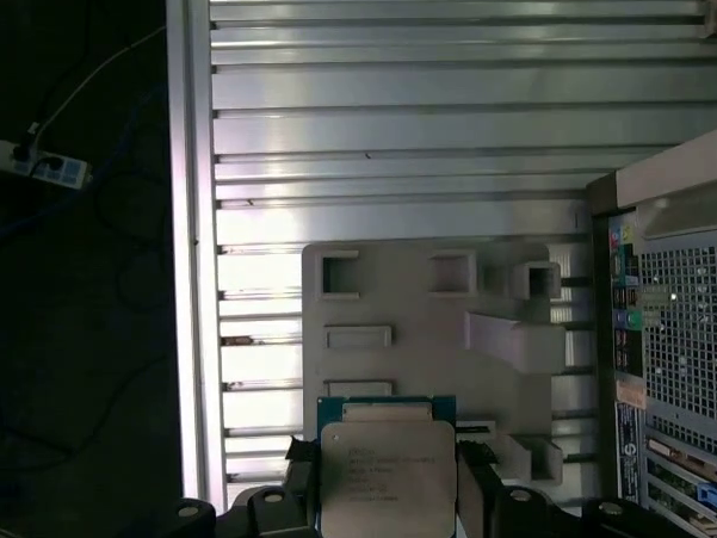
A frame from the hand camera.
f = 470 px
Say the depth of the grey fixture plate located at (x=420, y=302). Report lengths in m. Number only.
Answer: 0.410
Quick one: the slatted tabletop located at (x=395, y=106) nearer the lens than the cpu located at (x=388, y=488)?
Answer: no
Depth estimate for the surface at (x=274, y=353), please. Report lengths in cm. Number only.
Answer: 41.0
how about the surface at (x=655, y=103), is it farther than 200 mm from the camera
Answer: yes
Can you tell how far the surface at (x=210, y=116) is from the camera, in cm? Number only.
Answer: 41.4
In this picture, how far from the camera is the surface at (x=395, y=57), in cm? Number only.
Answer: 42.3
